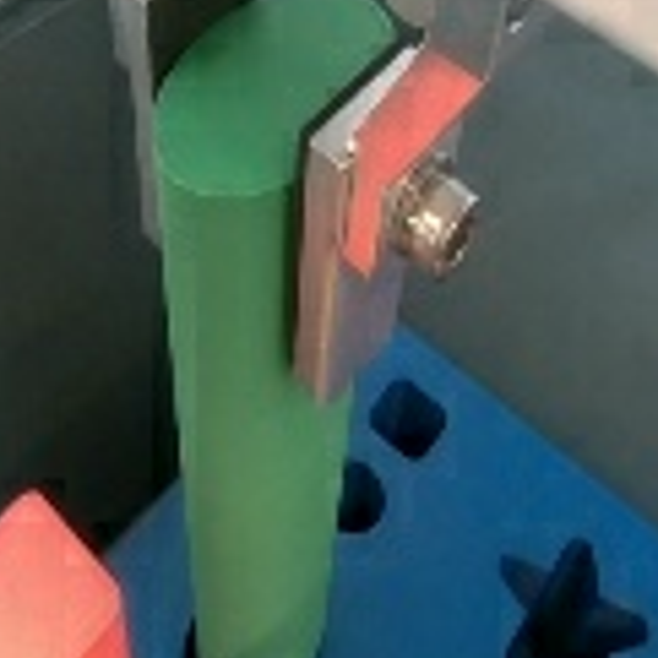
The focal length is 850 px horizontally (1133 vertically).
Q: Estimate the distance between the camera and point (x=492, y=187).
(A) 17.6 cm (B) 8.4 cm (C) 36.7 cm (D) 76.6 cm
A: C
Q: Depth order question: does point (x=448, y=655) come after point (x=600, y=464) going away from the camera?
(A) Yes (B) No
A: B
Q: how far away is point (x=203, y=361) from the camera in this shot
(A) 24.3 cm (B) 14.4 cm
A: B
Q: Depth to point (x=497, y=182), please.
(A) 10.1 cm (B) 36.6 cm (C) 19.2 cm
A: B
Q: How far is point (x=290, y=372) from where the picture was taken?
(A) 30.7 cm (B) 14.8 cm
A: B
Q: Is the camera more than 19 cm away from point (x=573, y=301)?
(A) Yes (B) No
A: A
